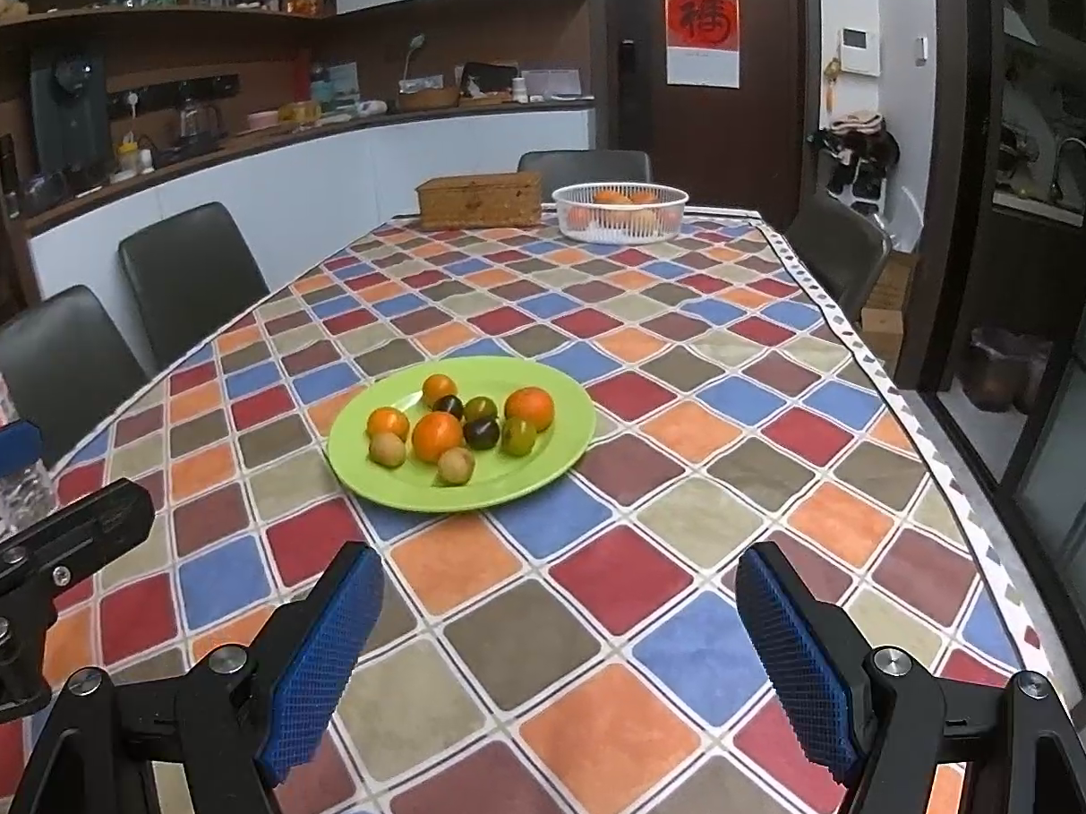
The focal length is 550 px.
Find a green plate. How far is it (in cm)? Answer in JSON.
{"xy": [504, 478], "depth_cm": 39.2}
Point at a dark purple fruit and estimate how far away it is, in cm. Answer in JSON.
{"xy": [479, 433], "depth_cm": 42.8}
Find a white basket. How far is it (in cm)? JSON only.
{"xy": [588, 219], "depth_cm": 95.4}
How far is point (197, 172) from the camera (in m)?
1.121
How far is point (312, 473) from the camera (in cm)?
42.1
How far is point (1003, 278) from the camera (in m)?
1.609
